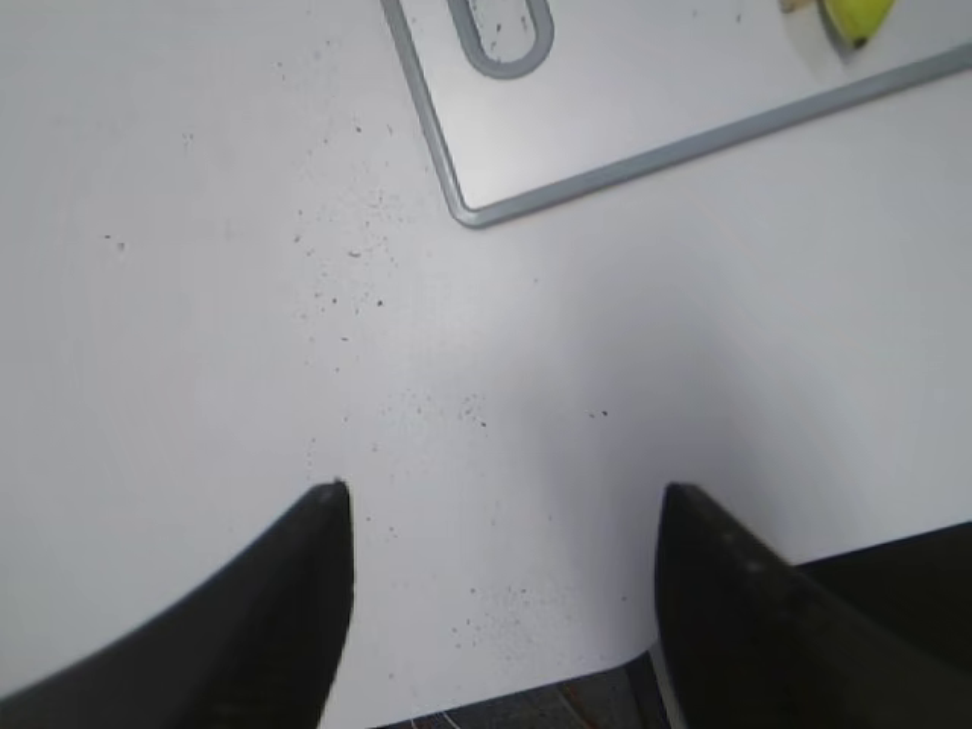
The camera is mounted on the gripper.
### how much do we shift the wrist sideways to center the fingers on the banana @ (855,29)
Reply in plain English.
Relative to the jaws, the side-to-side position of the banana @ (855,29) is 137 millimeters right.

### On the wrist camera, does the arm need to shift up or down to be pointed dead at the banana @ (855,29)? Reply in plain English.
To point right at the banana @ (855,29), the image-frame shift for the gripper is up.

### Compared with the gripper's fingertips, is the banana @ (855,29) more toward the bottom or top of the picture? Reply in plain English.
The banana @ (855,29) is nearer the top of the picture than the gripper's fingertips.

